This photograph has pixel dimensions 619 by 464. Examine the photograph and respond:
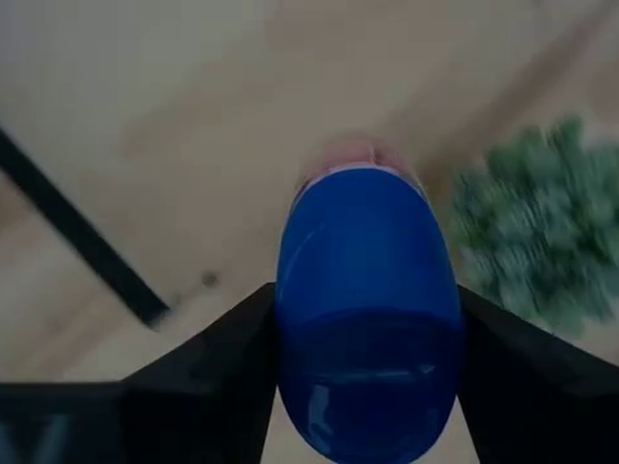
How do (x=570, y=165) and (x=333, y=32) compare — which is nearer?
(x=333, y=32)

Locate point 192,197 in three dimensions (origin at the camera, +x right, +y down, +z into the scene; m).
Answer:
(-0.055, -0.016, 0.200)

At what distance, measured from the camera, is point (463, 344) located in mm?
85

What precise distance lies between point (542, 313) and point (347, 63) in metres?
0.198

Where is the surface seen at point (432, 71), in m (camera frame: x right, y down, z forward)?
(0.064, -0.084, 0.215)

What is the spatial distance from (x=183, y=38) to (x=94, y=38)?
0.131 feet

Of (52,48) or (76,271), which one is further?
(76,271)

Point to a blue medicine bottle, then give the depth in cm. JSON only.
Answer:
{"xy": [363, 321], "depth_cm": 8.2}

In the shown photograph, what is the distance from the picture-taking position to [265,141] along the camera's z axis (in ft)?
0.672

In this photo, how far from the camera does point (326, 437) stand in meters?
0.090

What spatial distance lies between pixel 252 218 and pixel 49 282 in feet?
0.731

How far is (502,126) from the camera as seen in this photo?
1.233ft

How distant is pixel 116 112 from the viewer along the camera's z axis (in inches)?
7.78

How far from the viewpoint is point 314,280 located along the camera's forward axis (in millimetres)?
88

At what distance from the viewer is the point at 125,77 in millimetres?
199

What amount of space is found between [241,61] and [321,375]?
16.8 centimetres

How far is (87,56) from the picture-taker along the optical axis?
0.197 meters

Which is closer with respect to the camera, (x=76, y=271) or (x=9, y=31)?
(x=9, y=31)
